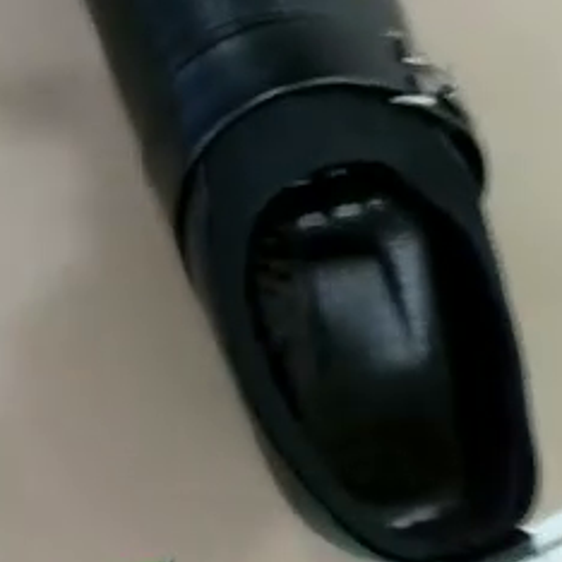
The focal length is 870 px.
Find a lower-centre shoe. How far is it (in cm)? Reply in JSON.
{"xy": [308, 152], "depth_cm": 17.1}
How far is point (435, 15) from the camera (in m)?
0.275
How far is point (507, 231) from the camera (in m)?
0.296
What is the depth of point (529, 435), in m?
0.209
